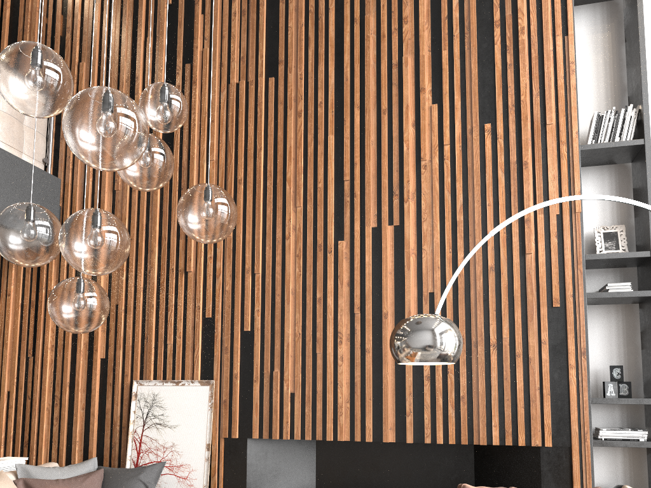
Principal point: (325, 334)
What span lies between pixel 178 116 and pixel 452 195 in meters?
2.64

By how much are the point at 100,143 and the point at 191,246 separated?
305 cm

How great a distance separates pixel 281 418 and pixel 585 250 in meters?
2.69

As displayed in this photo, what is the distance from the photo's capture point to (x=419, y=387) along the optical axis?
13.2ft

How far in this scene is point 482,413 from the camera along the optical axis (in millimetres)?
3877

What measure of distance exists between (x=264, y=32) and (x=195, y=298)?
90.1 inches

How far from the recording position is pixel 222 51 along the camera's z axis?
470cm

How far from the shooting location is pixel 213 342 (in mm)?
4476

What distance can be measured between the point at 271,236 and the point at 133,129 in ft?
9.38

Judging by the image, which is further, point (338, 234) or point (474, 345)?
point (338, 234)

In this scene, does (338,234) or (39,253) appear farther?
(338,234)

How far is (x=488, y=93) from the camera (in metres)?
4.12

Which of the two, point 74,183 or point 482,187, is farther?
point 74,183

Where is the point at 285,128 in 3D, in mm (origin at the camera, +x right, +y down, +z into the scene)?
(-322, -1667, 4503)

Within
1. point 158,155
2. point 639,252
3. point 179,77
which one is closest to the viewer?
point 158,155

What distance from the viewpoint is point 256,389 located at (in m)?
4.32

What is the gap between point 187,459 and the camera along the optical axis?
4.33 metres

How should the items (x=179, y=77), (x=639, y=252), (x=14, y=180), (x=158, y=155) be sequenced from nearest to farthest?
(x=158, y=155) < (x=639, y=252) < (x=14, y=180) < (x=179, y=77)

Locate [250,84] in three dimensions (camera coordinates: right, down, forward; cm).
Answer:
(-62, -207, 460)

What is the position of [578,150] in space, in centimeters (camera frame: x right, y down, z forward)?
(177, -129, 390)

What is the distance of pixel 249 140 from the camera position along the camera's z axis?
4.55 metres

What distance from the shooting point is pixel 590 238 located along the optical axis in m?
4.30

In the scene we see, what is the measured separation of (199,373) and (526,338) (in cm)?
250
